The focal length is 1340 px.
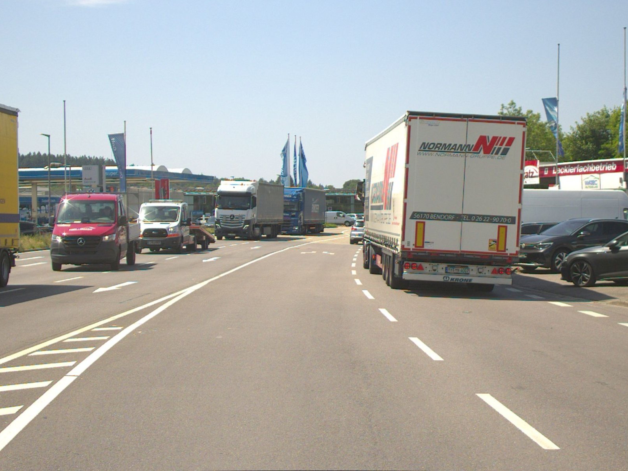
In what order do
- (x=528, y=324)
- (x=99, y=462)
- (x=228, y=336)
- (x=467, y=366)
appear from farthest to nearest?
(x=528, y=324) > (x=228, y=336) > (x=467, y=366) > (x=99, y=462)

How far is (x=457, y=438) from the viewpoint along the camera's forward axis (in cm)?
988

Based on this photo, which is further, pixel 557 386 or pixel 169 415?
pixel 557 386

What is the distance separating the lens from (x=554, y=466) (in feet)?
28.8

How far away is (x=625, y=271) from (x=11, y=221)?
13.9 metres

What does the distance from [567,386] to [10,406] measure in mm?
5430

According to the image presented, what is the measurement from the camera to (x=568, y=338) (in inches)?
731

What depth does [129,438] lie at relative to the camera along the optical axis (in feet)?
31.6

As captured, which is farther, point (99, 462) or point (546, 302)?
point (546, 302)

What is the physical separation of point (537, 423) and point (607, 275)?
21.3 m

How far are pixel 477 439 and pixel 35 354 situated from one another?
22.7ft

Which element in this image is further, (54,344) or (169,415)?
(54,344)

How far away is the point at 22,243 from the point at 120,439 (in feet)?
68.9

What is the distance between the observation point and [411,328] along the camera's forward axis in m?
20.1

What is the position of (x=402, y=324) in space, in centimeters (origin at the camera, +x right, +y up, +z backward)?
(138, -138, -2102)

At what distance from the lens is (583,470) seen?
28.3 ft

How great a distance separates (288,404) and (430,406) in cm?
122

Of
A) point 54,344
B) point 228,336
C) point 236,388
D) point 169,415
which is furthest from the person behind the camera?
point 228,336

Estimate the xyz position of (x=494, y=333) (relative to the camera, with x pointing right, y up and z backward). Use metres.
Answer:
(2.61, -1.40, -19.47)

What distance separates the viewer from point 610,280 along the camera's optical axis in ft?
111

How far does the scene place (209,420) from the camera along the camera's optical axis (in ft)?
34.5

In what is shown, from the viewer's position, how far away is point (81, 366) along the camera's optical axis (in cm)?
1405

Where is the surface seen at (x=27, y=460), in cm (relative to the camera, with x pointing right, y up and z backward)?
(-187, -146, -876)
